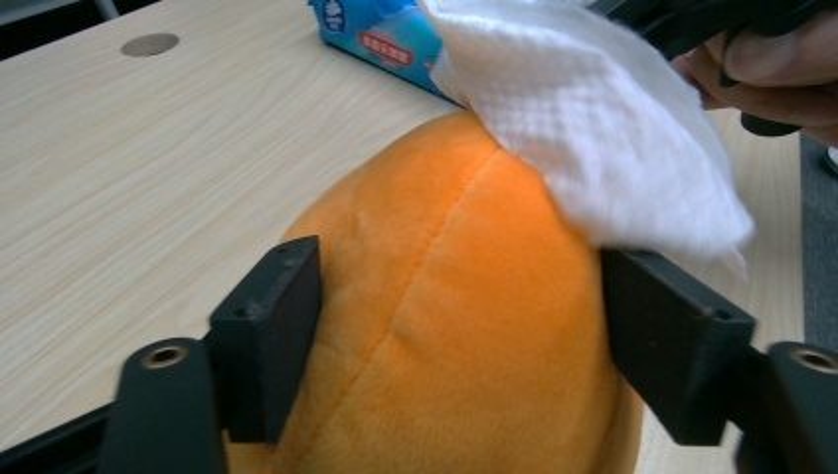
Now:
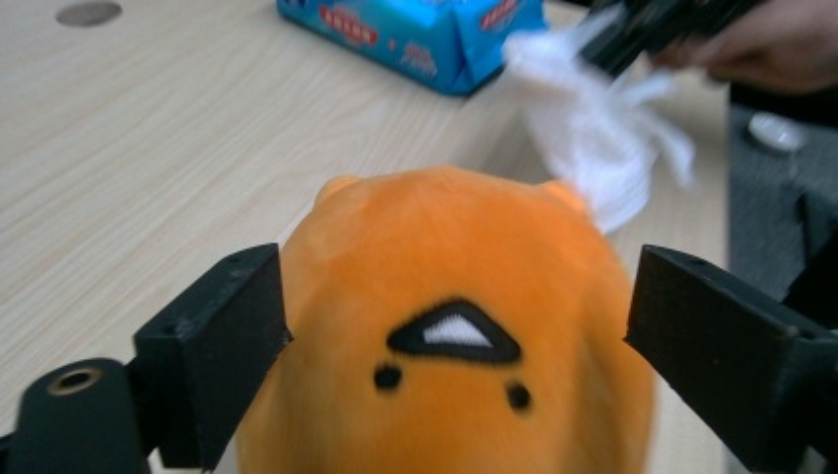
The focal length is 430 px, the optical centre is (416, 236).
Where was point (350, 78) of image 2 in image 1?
[386, 99]
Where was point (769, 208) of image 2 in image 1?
out of view
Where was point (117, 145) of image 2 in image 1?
[157, 162]
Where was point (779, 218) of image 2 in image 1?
out of view
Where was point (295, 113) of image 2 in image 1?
[328, 133]
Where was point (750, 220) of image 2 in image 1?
[831, 258]
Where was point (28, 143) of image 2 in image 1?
[80, 159]
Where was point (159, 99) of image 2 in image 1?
[200, 120]
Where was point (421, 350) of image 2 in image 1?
moved
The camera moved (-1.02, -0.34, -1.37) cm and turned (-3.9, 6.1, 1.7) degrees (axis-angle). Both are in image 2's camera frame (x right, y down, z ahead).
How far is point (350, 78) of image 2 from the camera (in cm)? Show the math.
Match in image 1: (386, 99)
Lens distortion: small
With the camera's turn undone = (386, 99) rotated by (3.9, -6.1, -1.7) degrees = (333, 65)
Parallax in x = 333 - 350 = -17 px
Pixels from centre = 333 - 416 = -83 px
Depth = (focal length * move right - pixels from centre * move ahead) / parallax = (430 * (-1.02) - (-83) * (-1.37)) / (-17) = (-438.6 - 113.71) / (-17) = -552.31 / (-17) = 32.5 cm
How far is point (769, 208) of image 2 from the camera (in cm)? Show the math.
Match in image 1: out of view, so can't triangulate
Depth by eye: about 111.0 cm
